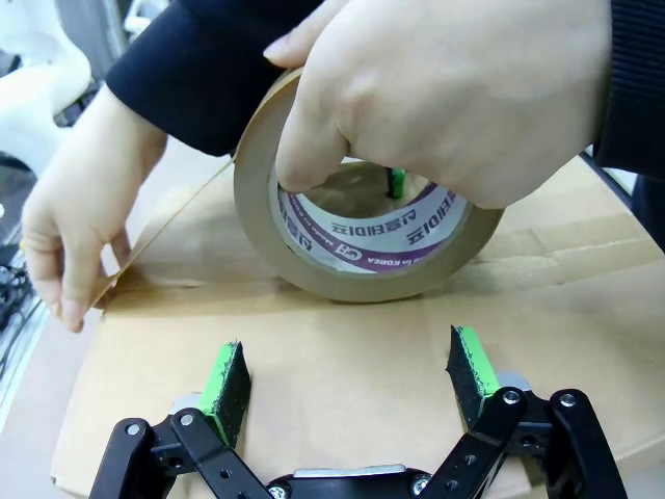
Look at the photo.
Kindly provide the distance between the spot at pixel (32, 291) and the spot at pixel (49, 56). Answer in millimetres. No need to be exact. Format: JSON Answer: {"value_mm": 440}
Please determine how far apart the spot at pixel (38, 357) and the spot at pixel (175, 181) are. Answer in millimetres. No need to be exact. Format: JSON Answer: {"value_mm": 322}
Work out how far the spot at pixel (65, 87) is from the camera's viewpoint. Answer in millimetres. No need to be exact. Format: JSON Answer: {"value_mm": 486}
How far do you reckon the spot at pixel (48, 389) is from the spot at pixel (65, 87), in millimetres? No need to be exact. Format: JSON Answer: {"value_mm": 503}
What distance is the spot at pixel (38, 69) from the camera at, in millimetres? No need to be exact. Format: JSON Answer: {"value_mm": 425}
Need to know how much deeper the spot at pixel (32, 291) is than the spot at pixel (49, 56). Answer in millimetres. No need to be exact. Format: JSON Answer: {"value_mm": 138}
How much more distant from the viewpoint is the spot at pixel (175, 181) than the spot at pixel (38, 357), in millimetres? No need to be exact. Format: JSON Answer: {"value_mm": 227}
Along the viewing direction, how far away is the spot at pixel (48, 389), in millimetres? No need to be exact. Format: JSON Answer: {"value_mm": 271}
